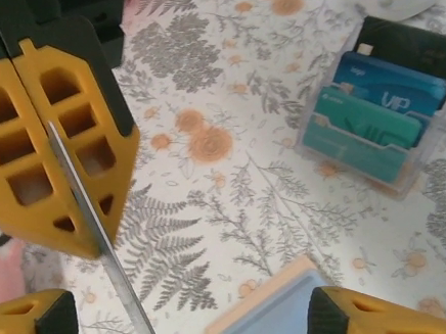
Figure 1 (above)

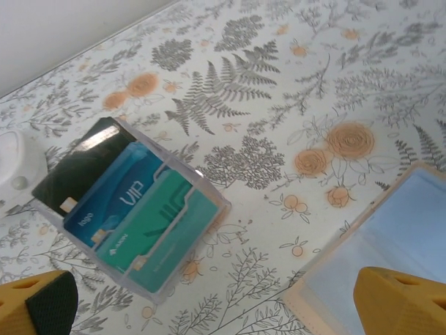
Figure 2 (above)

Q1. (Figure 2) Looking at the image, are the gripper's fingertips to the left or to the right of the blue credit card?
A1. right

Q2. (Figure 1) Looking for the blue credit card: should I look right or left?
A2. right

